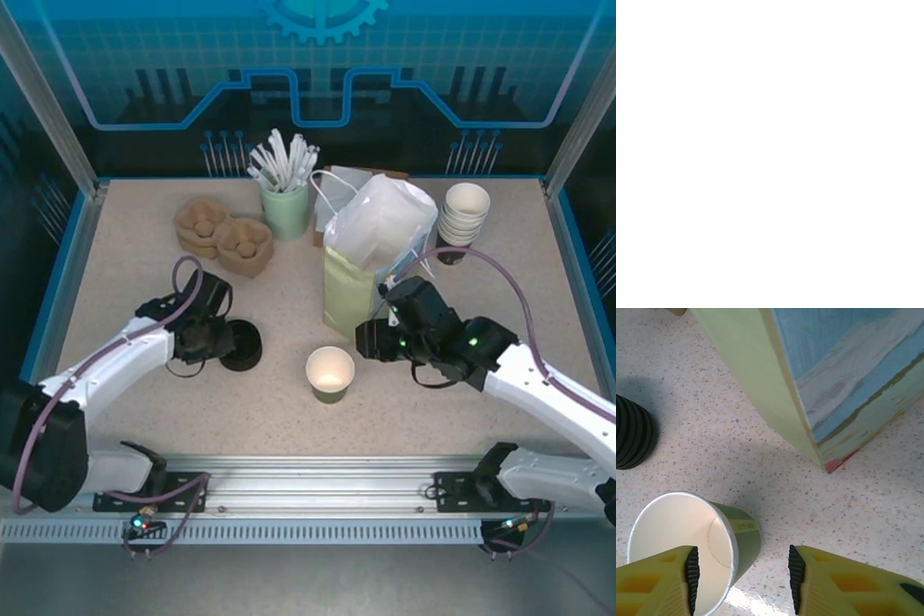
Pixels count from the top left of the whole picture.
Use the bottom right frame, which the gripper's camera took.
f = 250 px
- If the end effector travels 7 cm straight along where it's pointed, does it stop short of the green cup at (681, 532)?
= Yes
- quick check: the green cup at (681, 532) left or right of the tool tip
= left
